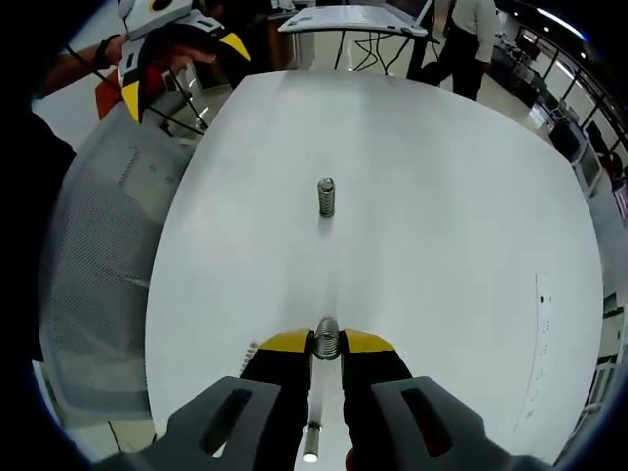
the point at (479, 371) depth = 6 inches.
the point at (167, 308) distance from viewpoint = 8 inches.
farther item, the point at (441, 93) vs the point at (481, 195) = The point at (441, 93).
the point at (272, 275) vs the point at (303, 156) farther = The point at (303, 156).
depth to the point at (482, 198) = 9 inches.
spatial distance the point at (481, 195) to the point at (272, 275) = 12 inches.
